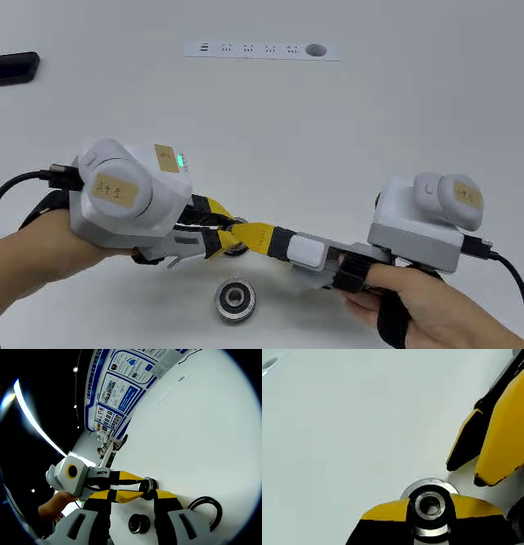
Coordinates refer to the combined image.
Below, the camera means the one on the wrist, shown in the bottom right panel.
lens-to-small metal wheel at (x=429, y=508) distance: 135 millimeters
lens-to-spot at (x=287, y=396) distance: 266 millimeters
lens-to-spot at (x=267, y=430) distance: 233 millimeters
lens-to-spot at (x=357, y=356) distance: 287 millimeters
